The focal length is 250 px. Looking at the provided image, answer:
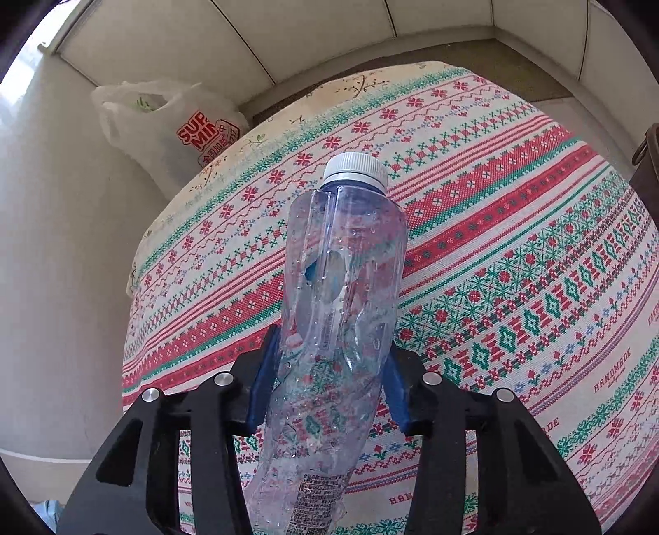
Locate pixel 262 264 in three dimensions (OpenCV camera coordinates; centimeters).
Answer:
(-4.9, -0.3, 18.1)

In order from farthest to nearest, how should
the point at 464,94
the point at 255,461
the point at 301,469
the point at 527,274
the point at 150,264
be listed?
1. the point at 150,264
2. the point at 464,94
3. the point at 255,461
4. the point at 527,274
5. the point at 301,469

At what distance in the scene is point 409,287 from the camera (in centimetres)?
13.9

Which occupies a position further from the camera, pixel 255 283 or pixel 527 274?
pixel 255 283

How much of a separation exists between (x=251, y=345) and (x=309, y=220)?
10.7cm

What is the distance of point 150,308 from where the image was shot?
22.9cm

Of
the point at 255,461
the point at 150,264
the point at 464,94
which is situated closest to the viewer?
the point at 255,461

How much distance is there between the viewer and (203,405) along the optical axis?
0.06 metres

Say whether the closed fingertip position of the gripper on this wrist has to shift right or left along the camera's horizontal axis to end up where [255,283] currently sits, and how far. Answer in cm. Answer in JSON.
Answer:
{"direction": "left", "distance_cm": 5.4}

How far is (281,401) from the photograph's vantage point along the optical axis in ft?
0.29

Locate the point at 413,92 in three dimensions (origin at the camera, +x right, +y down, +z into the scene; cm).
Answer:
(7.8, -16.3, 18.4)

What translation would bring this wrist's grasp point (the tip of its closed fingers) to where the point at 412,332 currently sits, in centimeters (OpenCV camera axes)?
(4.4, -0.1, 0.2)

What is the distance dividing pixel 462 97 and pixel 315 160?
148mm

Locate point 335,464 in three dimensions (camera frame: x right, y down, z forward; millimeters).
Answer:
(2, 74, 75)

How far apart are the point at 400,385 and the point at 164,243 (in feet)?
0.93

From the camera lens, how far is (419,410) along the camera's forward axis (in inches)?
2.58

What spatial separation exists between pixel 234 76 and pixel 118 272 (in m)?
0.58

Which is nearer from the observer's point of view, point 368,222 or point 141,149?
point 368,222

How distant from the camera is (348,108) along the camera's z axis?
0.666 ft

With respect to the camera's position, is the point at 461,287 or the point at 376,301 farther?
the point at 461,287

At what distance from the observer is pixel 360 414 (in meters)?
0.09

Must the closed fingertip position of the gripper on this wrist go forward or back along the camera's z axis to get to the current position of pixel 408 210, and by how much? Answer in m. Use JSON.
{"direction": "forward", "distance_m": 0.025}

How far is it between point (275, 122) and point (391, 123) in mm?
126

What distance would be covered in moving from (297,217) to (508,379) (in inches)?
5.34

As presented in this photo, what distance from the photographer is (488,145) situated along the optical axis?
14.5 centimetres

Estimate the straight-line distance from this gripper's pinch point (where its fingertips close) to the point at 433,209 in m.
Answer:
0.10

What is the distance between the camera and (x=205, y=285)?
0.655ft
